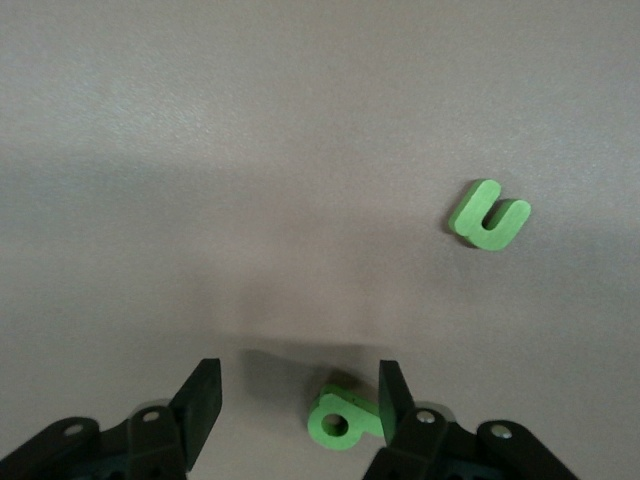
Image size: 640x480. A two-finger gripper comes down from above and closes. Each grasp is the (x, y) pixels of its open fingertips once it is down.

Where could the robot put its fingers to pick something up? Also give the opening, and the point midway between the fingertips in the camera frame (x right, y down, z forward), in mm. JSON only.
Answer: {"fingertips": [[284, 417], [400, 417]], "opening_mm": 50, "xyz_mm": [8, 75, 168]}

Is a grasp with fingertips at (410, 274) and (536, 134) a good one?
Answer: Yes

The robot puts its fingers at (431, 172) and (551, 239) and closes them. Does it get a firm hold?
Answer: Yes

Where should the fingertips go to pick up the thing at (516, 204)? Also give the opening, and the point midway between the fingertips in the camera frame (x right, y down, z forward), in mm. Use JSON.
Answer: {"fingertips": [[438, 184], [533, 247]], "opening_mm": 46, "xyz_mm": [65, -11, 153]}

